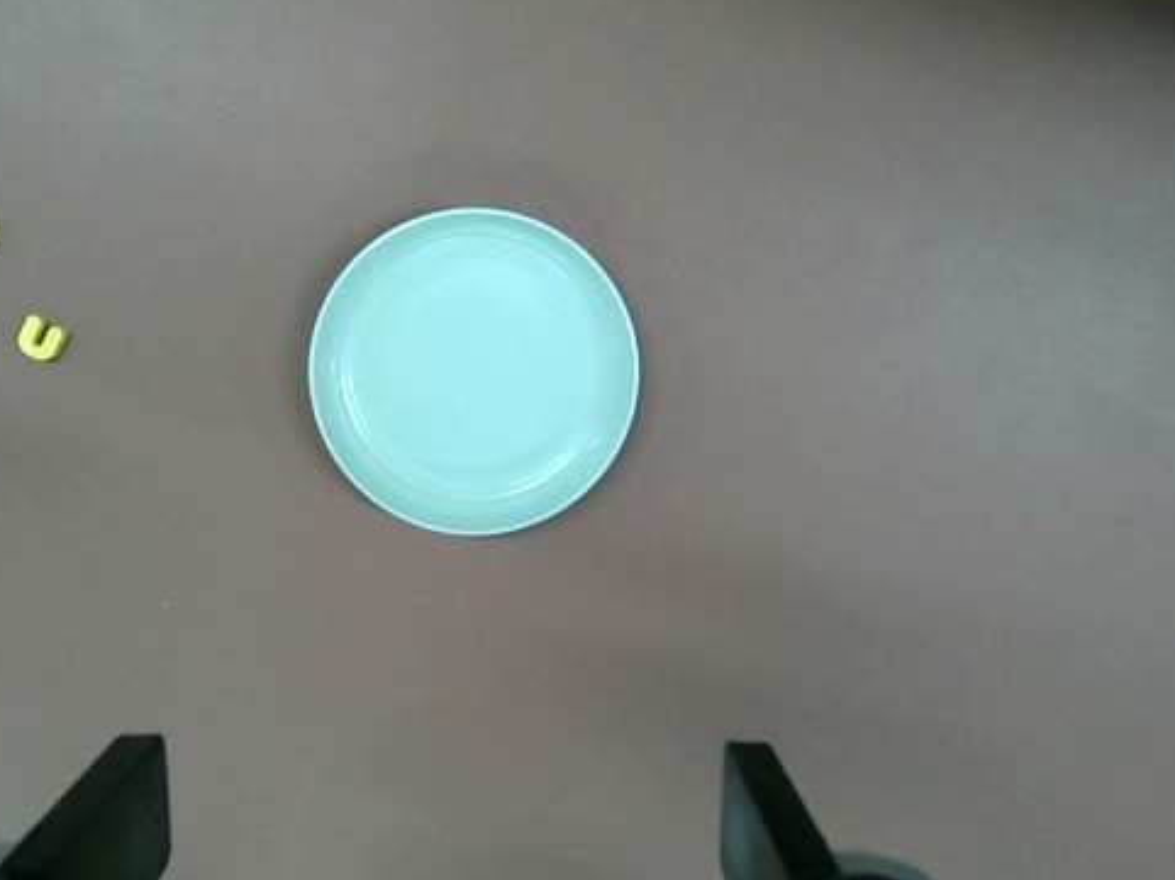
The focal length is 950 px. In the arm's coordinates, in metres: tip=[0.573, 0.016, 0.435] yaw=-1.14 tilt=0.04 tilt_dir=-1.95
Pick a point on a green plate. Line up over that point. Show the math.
Green plate: at (474, 374)
Going straight down, the gripper lands at: (471, 413)
Error right in the image ~ 0.001 m
Error up in the image ~ 0.025 m
Image right, in the arm's axes = (cos(yaw), sin(yaw)) = (cos(-1.14), sin(-1.14)) = (0.418, -0.909)
Image up, in the arm's axes = (-sin(yaw), cos(yaw)) = (0.909, 0.418)
Move = error right * image right + error up * image up = 0.001 * (0.418, -0.909) + 0.025 * (0.909, 0.418) = (0.023, 0.010) m
Goal = tip + move = (0.573, 0.016) + (0.023, 0.010) = (0.596, 0.026) m
Distance to move = sqrt(0.023**2 + 0.010**2) = 0.025 m
Lined up to begin with (within 0.02 m)? 0.025 >= 0.02, so no
